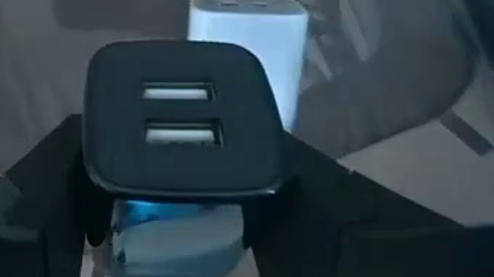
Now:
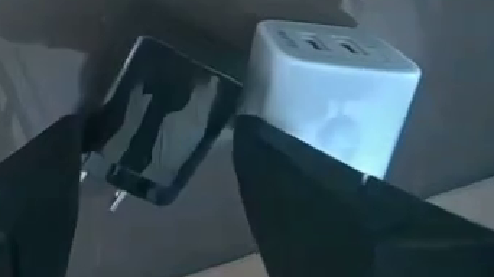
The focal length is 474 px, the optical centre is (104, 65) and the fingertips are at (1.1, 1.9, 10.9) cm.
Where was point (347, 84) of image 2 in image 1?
[249, 26]
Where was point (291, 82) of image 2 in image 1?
[209, 29]
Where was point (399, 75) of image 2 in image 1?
[288, 17]
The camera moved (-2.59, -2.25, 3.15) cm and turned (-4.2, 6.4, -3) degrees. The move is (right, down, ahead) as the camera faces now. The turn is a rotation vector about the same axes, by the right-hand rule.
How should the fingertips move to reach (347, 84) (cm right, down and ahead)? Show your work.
Same point in image 1: (249, 26)
Lens distortion: small
Without the rotation = (249, 26) rotated by (4.2, -6.4, 3) degrees = (196, -2)
Parallax in x = 196 - 347 = -151 px
Pixels from centre = 196 - 104 = 92 px
Depth = (focal length * move right - pixels from centre * move ahead) / parallax = (474 * (-2.59) - 92 * 3.15) / (-151) = (-1227.66 - 289.8) / (-151) = -1517.46 / (-151) = 10.0 cm
Right of the camera = (x - centre x) * depth / focal length = (347 - 104) * 10.0 / 474 = 5.1 cm
Down from the camera = (y - centre y) * depth / focal length = (84 - 65) * 10.0 / 474 = 0.4 cm
Offset = (right, down, depth) - fingertips = (5.1, 0.4, 10.0) - (1.1, 1.9, 10.9) = (4.0, -1.5, -0.9) cm
Is that point where the fingertips would close? maybe
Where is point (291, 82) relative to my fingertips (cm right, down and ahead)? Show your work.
Same point in image 1: (209, 29)
Lens distortion: small
Without the rotation = (209, 29) rotated by (4.2, -6.4, 3) degrees = (158, -1)
Parallax in x = 158 - 291 = -133 px
Pixels from centre = 158 - 104 = 54 px
Depth = (focal length * move right - pixels from centre * move ahead) / parallax = (474 * (-2.59) - 54 * 3.15) / (-133) = (-1227.66 - 170.1) / (-133) = -1397.76 / (-133) = 10.5 cm
Right of the camera = (x - centre x) * depth / focal length = (291 - 104) * 10.5 / 474 = 4.1 cm
Down from the camera = (y - centre y) * depth / focal length = (82 - 65) * 10.5 / 474 = 0.4 cm
Offset = (right, down, depth) - fingertips = (4.1, 0.4, 10.5) - (1.1, 1.9, 10.9) = (3.0, -1.5, -0.4) cm
Is that point where the fingertips would close? maybe
